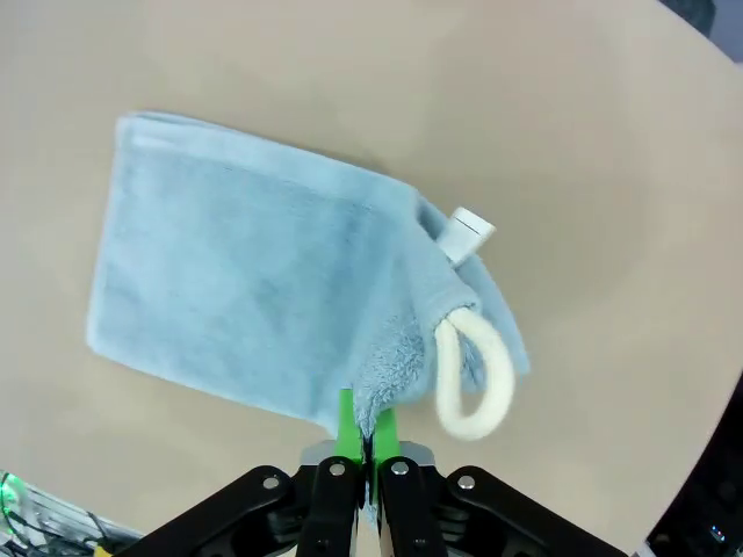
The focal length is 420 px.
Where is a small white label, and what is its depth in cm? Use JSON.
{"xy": [457, 238], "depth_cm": 25.1}
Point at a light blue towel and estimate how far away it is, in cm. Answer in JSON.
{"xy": [274, 277], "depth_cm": 26.5}
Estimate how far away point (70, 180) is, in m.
0.23
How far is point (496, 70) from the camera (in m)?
0.24
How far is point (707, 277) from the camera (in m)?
0.29
